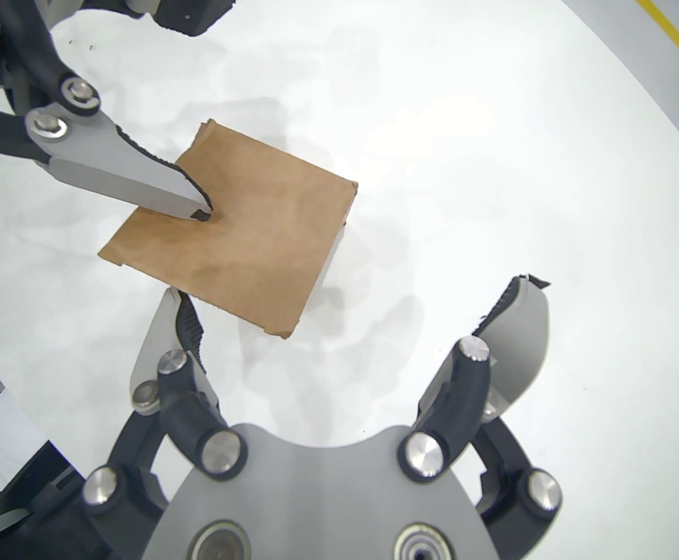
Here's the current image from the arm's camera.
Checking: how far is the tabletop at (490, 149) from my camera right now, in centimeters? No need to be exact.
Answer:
21 centimeters
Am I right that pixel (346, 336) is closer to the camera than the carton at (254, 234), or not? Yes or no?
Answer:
no
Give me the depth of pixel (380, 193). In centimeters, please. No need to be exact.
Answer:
21 centimeters
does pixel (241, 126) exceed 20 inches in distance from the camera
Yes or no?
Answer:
no
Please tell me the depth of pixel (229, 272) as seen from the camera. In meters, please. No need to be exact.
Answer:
0.11 meters
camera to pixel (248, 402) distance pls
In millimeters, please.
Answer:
209 millimeters
